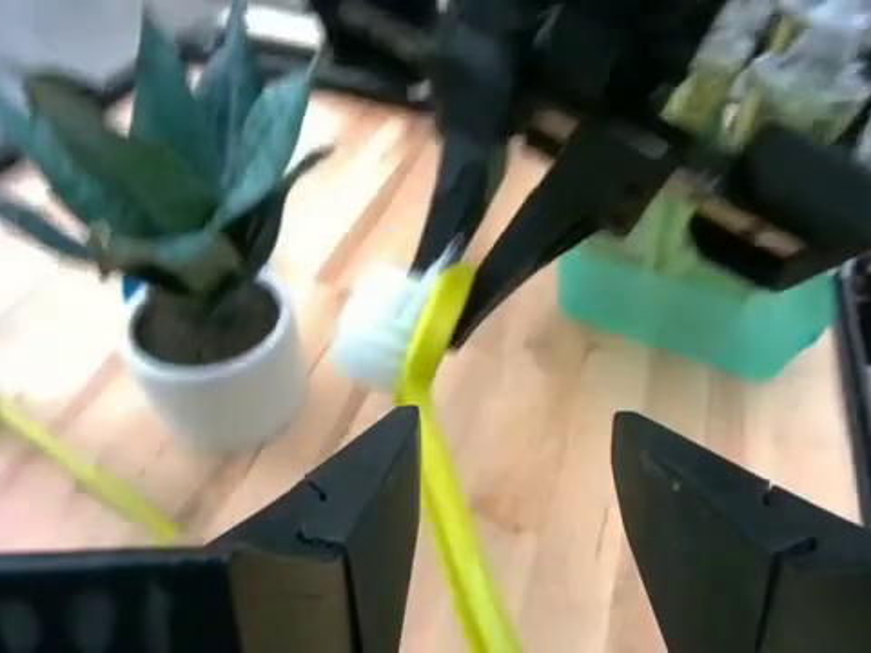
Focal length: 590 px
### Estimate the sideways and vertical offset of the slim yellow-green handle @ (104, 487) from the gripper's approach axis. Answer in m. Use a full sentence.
To center the slim yellow-green handle @ (104, 487) on the tool axis, the gripper moves 0.213 m left and 0.136 m down.

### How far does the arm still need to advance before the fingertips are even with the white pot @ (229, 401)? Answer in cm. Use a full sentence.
The approach-axis offset between the TCP and the white pot @ (229, 401) is 18.9 cm.

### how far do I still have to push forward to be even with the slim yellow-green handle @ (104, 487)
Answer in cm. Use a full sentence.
In the gripper's forward direction, the gap from the tips to the slim yellow-green handle @ (104, 487) measures 17.7 cm.

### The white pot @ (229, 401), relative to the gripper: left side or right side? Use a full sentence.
Relative to the gripper, the white pot @ (229, 401) is on the left.

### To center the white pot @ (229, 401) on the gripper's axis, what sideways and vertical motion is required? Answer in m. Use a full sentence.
In the gripper frame, pointing the fingers straight at the white pot @ (229, 401) calls for a shift of 0.141 m left and 0.089 m down.

